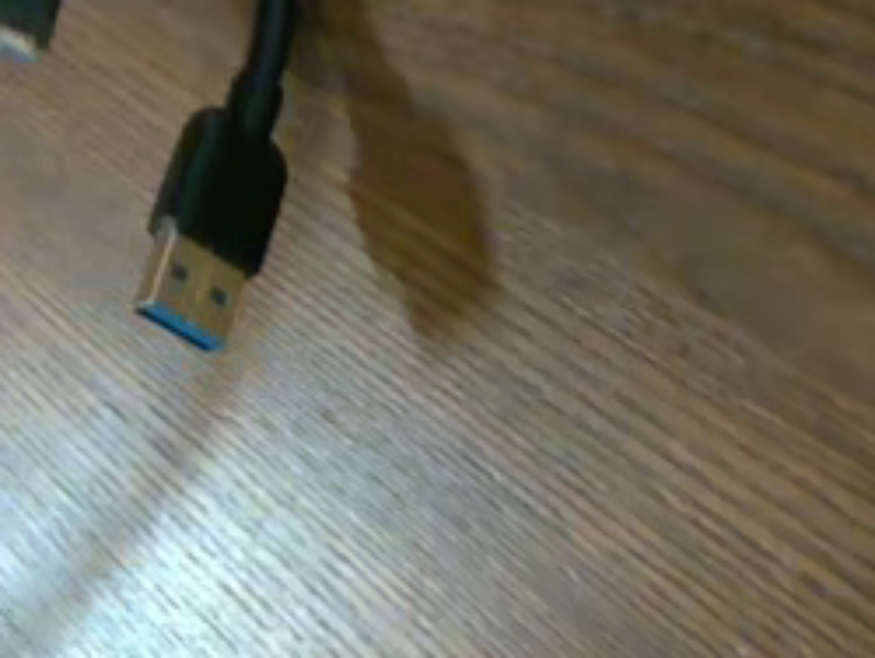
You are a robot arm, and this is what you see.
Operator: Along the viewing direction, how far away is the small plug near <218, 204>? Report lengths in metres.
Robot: 0.160
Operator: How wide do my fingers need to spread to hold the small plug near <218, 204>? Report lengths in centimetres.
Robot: 1.6
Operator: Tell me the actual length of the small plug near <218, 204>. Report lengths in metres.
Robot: 0.031
